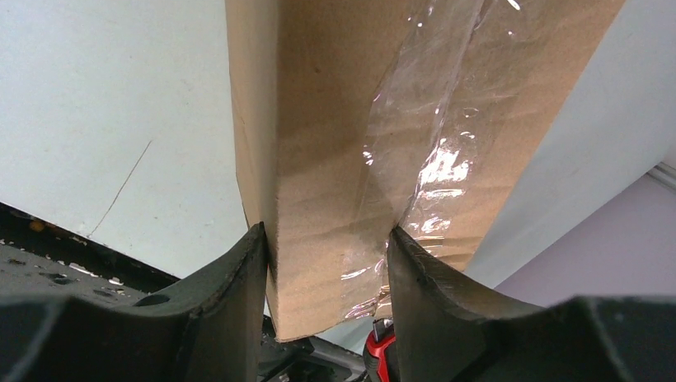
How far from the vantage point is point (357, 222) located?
0.400ft

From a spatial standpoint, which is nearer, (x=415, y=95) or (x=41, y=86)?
(x=415, y=95)

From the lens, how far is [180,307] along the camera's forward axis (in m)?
0.07

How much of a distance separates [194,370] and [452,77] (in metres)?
0.09

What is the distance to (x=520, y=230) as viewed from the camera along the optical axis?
1.876 ft

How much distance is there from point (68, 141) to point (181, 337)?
167 mm

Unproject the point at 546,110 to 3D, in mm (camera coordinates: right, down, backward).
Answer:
(70, -27, -118)

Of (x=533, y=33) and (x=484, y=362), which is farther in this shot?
(x=533, y=33)

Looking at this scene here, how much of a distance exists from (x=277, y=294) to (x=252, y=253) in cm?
3.1

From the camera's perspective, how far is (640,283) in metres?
0.67

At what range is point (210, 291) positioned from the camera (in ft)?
0.26

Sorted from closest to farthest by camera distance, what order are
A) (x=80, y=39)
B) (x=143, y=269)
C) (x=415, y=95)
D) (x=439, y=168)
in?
(x=415, y=95), (x=439, y=168), (x=80, y=39), (x=143, y=269)

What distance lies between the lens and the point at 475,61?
9.5 centimetres

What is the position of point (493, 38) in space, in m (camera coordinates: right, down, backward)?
(0.041, -0.040, -0.092)

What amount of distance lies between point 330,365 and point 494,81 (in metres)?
0.51

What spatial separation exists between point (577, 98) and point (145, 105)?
419 mm

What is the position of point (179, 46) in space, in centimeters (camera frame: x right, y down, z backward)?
(-7.6, -6.9, -16.9)

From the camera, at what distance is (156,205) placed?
0.22m

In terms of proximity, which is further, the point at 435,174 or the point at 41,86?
the point at 41,86

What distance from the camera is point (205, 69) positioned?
0.595 ft

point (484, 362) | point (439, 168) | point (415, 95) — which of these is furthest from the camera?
point (439, 168)

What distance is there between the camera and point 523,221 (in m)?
0.56

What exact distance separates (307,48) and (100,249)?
21.9 cm
